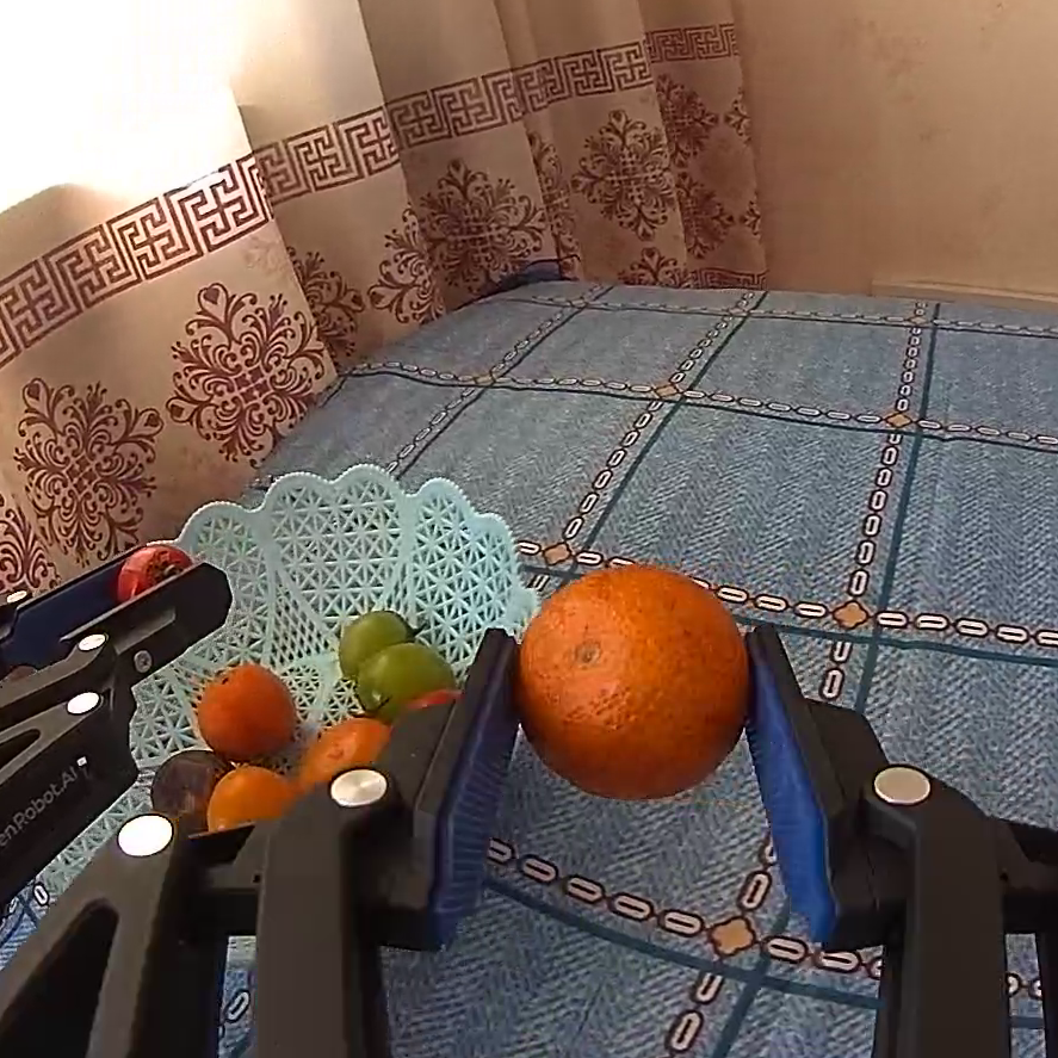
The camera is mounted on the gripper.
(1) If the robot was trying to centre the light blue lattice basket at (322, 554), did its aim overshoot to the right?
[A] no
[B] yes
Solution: B
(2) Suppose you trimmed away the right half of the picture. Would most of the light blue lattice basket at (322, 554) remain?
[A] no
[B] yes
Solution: B
